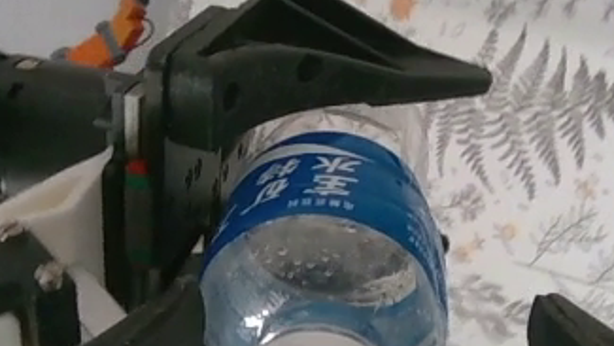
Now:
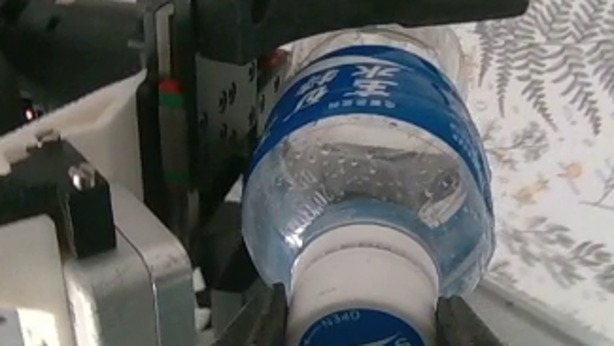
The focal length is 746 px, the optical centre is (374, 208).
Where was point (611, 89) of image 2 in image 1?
[546, 158]
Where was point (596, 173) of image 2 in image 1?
[529, 235]
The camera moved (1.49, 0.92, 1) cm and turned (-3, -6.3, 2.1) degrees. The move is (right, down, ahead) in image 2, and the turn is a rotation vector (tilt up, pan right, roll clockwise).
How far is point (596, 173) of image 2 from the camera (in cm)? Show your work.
Match in image 1: (529, 235)
Lens distortion: small
Corrected for the turn = (529, 235) rotated by (3, 6.3, -2.1) degrees = (617, 189)
Disparity in x = 617 - 596 = 21 px
Pixels from centre = 617 - 374 = 243 px
Depth = (focal length * move right - pixels from centre * move ahead) / disparity = (746 * 1.49 - 243 * 1) / 21 = (1111.54 - 243) / 21 = 868.54 / 21 = 41.4 cm
